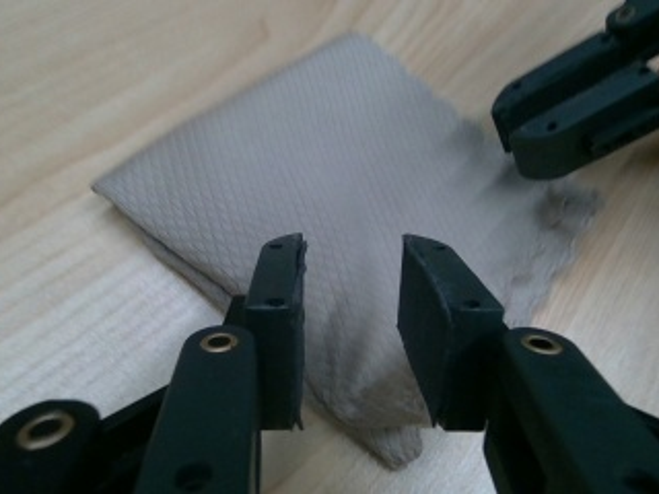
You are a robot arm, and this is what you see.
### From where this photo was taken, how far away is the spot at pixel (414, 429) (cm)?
12.2 cm, roughly.

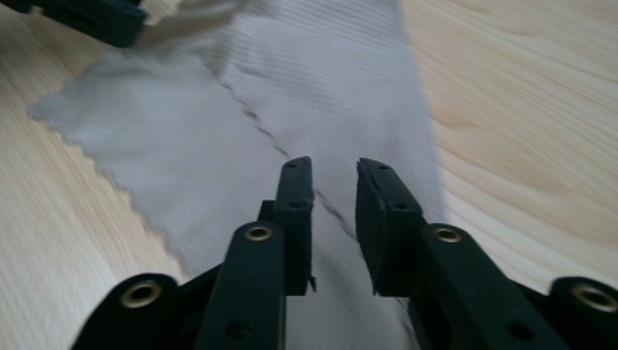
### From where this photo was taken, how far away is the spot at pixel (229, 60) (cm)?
18.9 cm, roughly.

